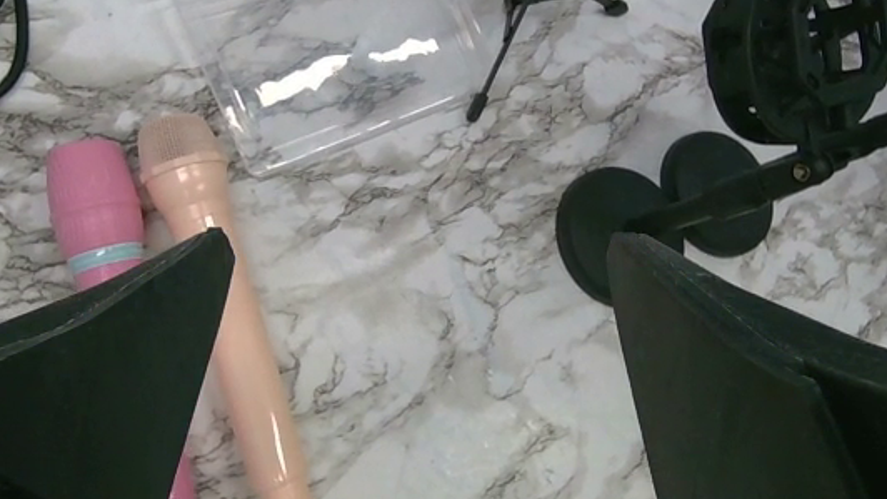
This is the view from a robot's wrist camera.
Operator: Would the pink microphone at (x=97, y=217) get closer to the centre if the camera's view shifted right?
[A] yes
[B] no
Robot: B
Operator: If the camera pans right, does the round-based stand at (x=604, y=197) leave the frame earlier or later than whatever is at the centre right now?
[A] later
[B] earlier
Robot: A
